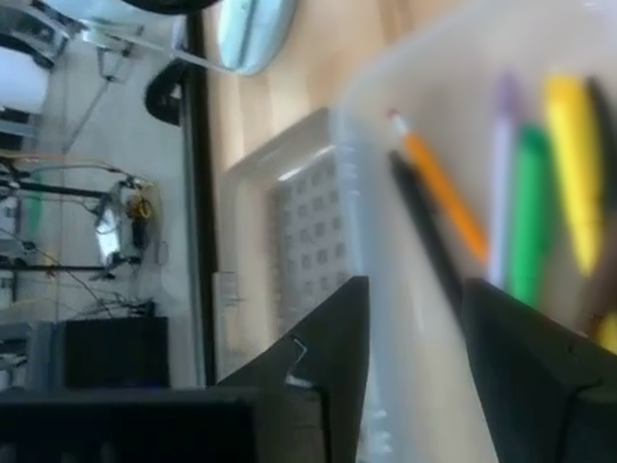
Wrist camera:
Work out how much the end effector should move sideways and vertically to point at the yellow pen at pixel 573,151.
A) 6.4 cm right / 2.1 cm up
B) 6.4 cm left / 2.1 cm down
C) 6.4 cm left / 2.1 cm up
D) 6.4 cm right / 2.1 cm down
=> A) 6.4 cm right / 2.1 cm up
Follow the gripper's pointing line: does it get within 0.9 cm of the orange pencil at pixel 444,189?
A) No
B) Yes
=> A) No
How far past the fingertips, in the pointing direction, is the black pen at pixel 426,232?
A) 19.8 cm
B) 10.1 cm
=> B) 10.1 cm
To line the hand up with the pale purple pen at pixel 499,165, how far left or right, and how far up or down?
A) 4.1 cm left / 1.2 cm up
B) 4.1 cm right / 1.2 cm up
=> B) 4.1 cm right / 1.2 cm up
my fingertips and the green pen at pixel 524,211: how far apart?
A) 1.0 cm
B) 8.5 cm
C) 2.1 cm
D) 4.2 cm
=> B) 8.5 cm
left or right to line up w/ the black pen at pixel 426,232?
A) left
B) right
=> B) right
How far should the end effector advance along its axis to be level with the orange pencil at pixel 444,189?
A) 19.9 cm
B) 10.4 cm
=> B) 10.4 cm
